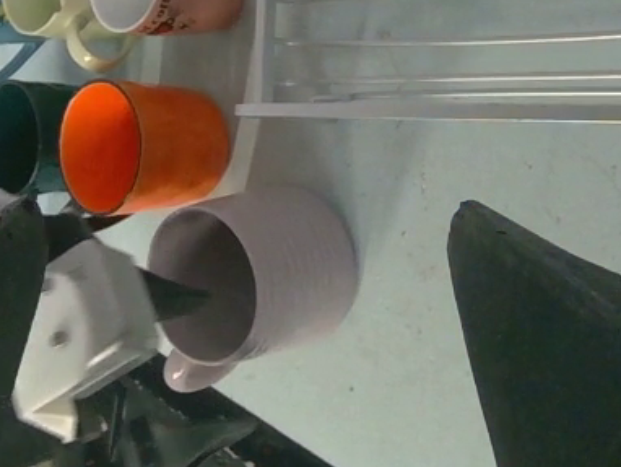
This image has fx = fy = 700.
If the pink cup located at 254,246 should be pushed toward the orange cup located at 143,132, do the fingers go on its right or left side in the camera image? right
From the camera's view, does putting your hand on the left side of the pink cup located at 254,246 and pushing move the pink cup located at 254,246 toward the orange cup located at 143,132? no
